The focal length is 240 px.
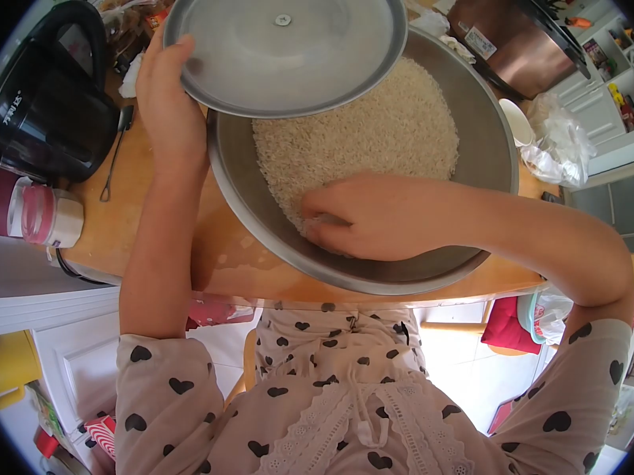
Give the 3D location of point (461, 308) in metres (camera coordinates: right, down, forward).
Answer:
(0.726, 0.364, 1.038)

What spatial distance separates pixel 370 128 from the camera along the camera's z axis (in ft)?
0.788

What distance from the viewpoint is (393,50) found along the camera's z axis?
12.6 cm

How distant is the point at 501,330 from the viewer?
577mm

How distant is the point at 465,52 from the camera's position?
27.2cm

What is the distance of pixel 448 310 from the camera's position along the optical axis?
1046 millimetres

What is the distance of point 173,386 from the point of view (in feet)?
0.569

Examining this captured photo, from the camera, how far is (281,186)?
23.4cm

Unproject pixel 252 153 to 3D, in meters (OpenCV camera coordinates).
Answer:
(-0.064, -0.082, 0.223)

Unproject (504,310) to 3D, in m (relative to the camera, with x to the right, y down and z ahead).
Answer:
(0.607, 0.239, 0.590)

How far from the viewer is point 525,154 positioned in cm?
28.0

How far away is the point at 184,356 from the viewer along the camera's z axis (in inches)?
8.08
